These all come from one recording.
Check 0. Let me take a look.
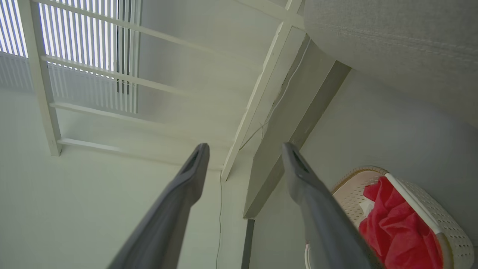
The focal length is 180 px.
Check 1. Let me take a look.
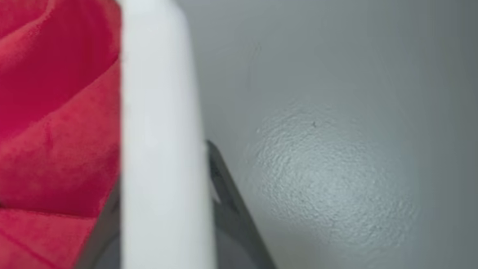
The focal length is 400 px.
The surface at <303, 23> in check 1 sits 28.5 centimeters from the camera.
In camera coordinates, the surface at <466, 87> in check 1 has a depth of 27.3 centimeters.
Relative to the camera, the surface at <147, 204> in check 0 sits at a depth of 92.6 centimeters.
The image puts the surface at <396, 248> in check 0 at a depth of 30.3 centimeters.
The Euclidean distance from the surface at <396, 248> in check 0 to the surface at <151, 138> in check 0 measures 102.5 centimeters.
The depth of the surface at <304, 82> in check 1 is 28.0 centimeters.
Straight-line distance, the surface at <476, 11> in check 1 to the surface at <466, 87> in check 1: 4.9 centimeters.
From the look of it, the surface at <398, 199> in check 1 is 27.0 centimeters from the camera.
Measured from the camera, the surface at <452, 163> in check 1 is 27.0 centimeters away.
